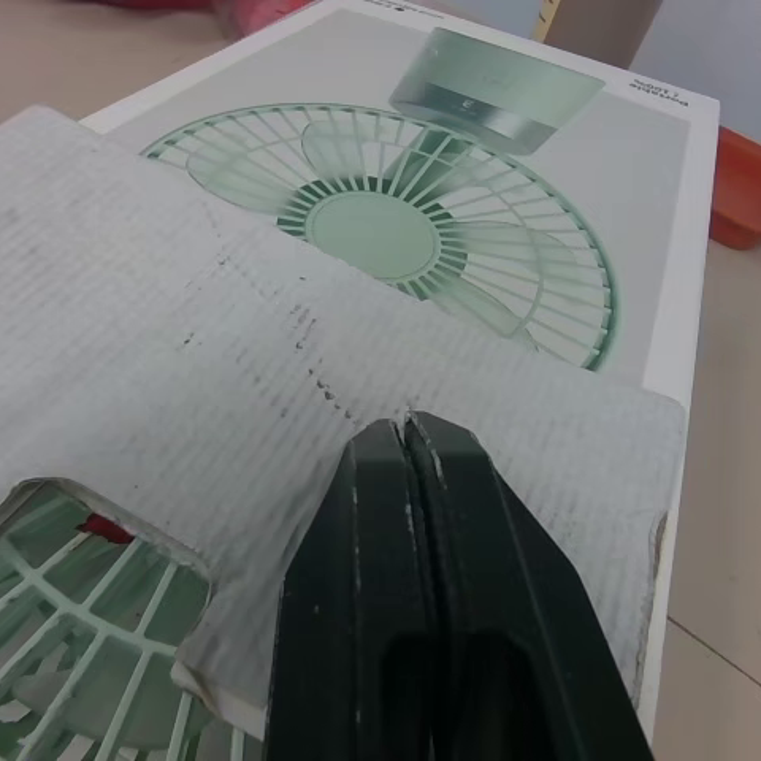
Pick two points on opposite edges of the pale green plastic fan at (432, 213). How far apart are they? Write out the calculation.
Actual span ~ 11.3 cm
Endpoints: (220, 114), (613, 298)
Apparent span = sqrt((613 - 220)**2 + (298 - 114)**2) = 434 px
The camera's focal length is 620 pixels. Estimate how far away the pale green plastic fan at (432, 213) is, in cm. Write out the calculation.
Depth = focal length * actual span / apparent span = 620 * 11.3 / 434 = 16.1 cm
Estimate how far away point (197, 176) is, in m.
0.15
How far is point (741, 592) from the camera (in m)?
0.19
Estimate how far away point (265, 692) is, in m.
0.08
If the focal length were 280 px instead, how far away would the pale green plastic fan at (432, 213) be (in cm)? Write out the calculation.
Depth = focal length * actual span / apparent span = 280 * 11.3 / 434 = 7.3 cm
